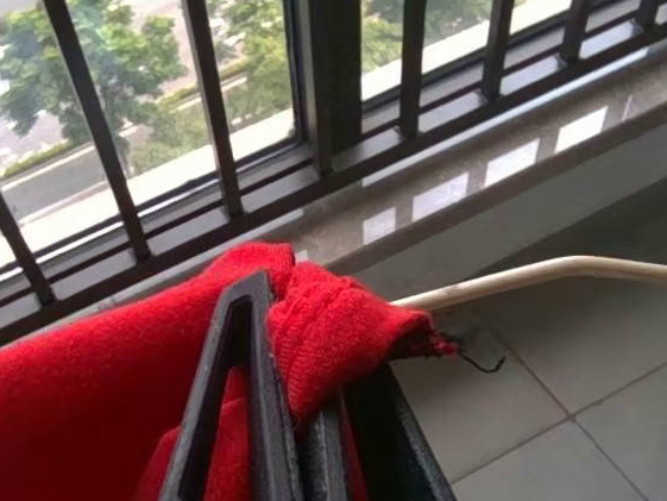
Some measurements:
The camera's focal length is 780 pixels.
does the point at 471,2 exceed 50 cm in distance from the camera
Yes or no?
Yes
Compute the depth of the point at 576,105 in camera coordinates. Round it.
113 cm
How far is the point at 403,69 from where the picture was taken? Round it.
100 cm
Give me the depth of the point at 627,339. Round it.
121 cm
